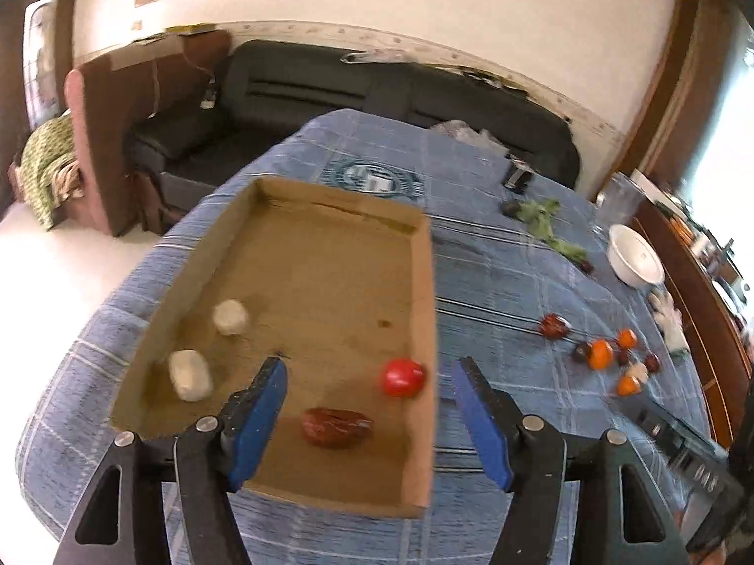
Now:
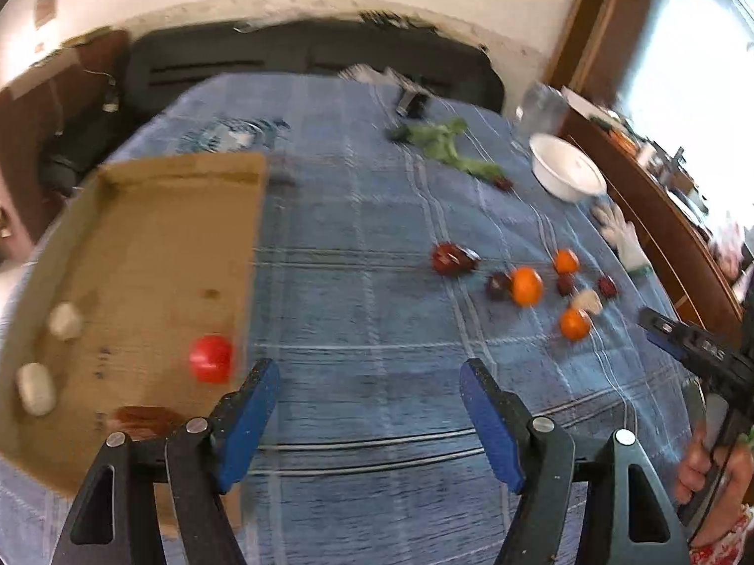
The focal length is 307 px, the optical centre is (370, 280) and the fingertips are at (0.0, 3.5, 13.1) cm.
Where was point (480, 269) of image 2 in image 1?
[569, 337]
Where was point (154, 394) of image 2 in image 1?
[337, 400]
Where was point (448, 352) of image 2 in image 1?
[547, 395]
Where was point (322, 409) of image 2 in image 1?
[467, 424]
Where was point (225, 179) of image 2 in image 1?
[380, 222]
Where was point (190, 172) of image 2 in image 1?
[351, 209]
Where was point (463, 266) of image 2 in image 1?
[561, 333]
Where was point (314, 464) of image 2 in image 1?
[460, 463]
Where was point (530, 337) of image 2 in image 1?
[597, 393]
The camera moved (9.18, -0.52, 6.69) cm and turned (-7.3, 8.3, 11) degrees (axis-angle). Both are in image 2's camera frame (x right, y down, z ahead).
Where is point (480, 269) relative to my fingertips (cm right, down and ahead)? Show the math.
Match in image 1: (569, 337)
Lens distortion: too large to triangulate
Estimated depth ≈ 27.4 cm
Right of the camera ≈ 10.3 cm
Down from the camera ≈ -1.1 cm
Offset = (right, down, depth) - fingertips = (10.3, -1.1, 27.4) - (0.0, 3.5, 13.1) = (10.3, -4.6, 14.3) cm
Between the fingers? no
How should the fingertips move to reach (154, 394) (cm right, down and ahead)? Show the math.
Match in image 1: (337, 400)
Lens distortion: too large to triangulate
Estimated depth ≈ 14.6 cm
Right of the camera ≈ -13.4 cm
Down from the camera ≈ 7.0 cm
Offset = (right, down, depth) - fingertips = (-13.4, 7.0, 14.6) - (0.0, 3.5, 13.1) = (-13.4, 3.5, 1.5) cm
Between the fingers? no
